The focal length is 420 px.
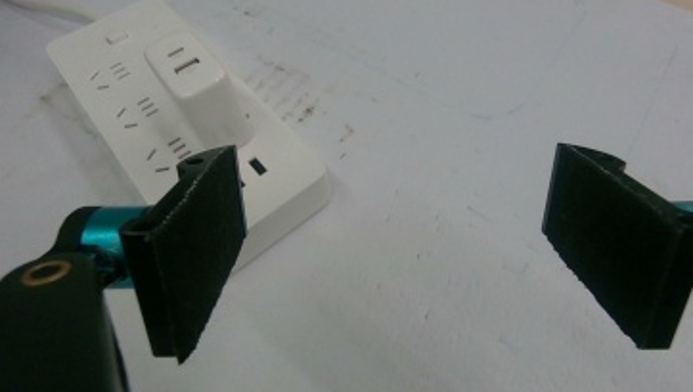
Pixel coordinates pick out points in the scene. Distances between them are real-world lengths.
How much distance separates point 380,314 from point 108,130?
0.188 meters

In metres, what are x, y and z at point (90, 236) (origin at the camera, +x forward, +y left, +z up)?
(0.083, 0.050, -0.008)

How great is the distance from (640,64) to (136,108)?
1.074ft

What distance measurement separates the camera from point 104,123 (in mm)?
249

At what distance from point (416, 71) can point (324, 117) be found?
0.075m

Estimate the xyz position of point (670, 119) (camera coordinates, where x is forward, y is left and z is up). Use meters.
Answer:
(0.247, -0.200, 0.047)

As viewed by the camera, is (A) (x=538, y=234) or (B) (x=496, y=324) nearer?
(B) (x=496, y=324)

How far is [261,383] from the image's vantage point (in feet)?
0.646

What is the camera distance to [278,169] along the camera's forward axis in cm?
22.1

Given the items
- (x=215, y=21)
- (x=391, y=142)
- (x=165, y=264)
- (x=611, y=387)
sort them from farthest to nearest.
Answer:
(x=215, y=21) → (x=391, y=142) → (x=611, y=387) → (x=165, y=264)

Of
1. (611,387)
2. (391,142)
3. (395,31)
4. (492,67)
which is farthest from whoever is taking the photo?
(395,31)

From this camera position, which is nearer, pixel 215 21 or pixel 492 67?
pixel 492 67

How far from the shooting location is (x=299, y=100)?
0.288m

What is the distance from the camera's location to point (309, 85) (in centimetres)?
29.4

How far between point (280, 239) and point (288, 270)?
0.018m

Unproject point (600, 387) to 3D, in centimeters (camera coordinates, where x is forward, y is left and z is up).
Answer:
(18.3, -11.5, -8.7)

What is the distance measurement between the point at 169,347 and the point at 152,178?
0.166 m

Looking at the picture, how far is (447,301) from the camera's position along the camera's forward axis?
210 mm

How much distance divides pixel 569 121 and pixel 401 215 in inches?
4.94

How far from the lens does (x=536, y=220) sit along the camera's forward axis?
22.7cm

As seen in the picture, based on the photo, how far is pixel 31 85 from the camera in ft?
1.028

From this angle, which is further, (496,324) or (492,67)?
(492,67)

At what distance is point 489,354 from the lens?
0.195m
